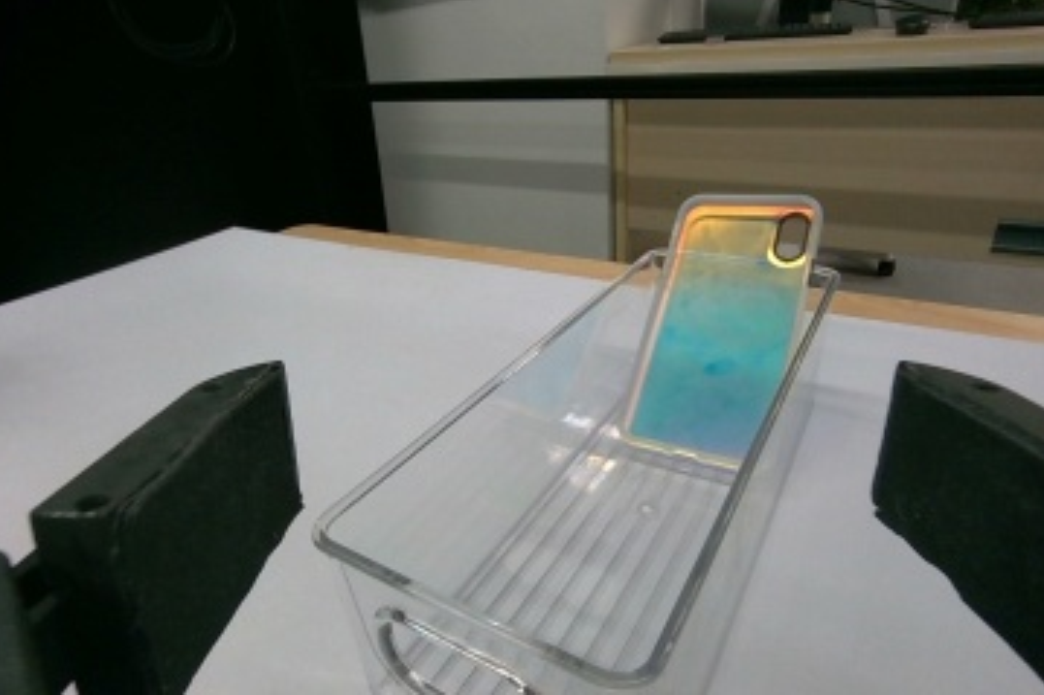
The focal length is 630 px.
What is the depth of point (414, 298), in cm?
51.4
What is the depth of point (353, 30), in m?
1.547
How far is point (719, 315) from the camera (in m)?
0.323
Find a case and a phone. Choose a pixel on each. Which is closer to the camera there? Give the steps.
Case: at (545, 545), depth: about 25.8 cm
Phone: at (719, 341), depth: about 31.8 cm
Depths: 25.8 < 31.8
Closer to the camera: case
